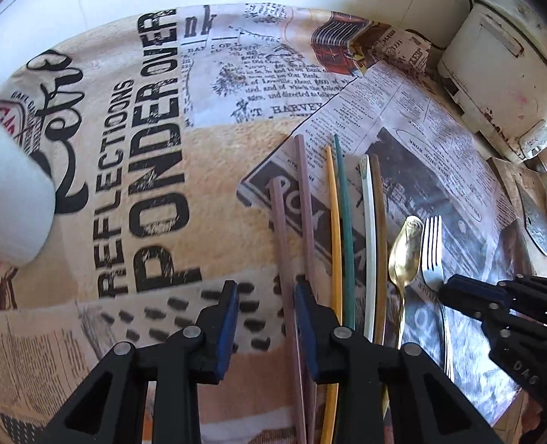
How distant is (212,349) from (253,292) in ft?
0.192

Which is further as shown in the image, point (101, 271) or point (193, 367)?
point (101, 271)

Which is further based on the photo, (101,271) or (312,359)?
(101,271)

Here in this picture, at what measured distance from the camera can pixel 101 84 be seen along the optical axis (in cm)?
17.2

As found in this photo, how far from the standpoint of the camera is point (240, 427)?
96 mm

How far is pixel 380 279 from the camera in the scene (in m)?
0.134

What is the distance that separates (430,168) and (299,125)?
133 mm

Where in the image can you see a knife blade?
[538, 223]

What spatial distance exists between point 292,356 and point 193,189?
4.64 inches

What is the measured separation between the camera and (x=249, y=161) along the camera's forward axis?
15.7cm

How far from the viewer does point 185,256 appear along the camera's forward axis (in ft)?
0.422

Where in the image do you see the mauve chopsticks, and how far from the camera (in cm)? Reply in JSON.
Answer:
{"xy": [281, 229], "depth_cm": 14.3}

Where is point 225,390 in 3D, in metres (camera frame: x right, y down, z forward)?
(-0.026, 0.094, 0.104)

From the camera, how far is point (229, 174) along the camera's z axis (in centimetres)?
15.2

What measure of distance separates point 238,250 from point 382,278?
0.091 meters

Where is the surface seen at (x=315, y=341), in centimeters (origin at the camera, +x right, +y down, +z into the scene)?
(1.5, 4.3, 7.5)

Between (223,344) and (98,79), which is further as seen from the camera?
(98,79)

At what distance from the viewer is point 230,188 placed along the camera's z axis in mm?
148

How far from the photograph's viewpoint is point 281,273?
133 millimetres
